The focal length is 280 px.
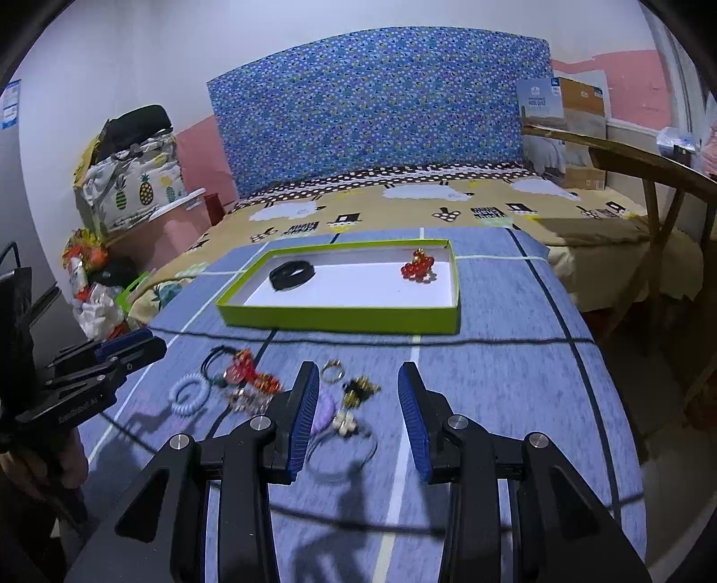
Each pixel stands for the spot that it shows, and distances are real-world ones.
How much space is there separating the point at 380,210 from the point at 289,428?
0.83 meters

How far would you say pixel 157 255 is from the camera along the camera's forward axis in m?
0.98

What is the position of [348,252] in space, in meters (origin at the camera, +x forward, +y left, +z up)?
(0.395, 0.011, 0.071)

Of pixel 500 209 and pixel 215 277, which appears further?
pixel 500 209

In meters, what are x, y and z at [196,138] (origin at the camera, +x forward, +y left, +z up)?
(1.276, 0.985, 1.002)

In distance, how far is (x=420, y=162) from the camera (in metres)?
1.30

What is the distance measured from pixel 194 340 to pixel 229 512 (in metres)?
0.32

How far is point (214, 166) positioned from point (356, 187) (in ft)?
3.11

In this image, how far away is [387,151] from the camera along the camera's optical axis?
1.29 metres

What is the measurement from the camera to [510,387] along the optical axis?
0.19 m

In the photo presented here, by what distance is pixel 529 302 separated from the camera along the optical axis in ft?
0.86

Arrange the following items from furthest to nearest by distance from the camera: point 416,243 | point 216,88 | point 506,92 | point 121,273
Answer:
point 216,88 > point 506,92 > point 121,273 > point 416,243

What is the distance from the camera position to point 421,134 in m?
1.21

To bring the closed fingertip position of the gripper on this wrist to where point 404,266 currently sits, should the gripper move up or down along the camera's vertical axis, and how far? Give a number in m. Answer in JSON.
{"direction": "up", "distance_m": 0.082}

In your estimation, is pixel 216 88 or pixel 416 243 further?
pixel 216 88

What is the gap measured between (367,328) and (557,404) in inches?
7.39

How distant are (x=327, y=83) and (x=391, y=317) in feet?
4.66

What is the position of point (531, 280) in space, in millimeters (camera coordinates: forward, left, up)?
(292, -216, 26)

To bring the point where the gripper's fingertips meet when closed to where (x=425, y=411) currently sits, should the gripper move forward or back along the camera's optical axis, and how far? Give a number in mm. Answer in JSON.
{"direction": "back", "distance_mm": 46}

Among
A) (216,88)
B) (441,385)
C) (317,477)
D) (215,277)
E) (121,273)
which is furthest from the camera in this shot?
(216,88)

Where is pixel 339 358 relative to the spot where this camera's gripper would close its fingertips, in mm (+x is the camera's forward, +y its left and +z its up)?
(120, 17, -16)

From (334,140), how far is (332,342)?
1346 mm

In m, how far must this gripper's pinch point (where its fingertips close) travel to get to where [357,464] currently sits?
0.08

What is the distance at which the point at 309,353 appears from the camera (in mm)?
260

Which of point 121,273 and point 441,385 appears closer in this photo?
point 441,385

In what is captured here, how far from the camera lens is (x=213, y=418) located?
207mm

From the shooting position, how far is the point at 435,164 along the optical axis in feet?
4.23
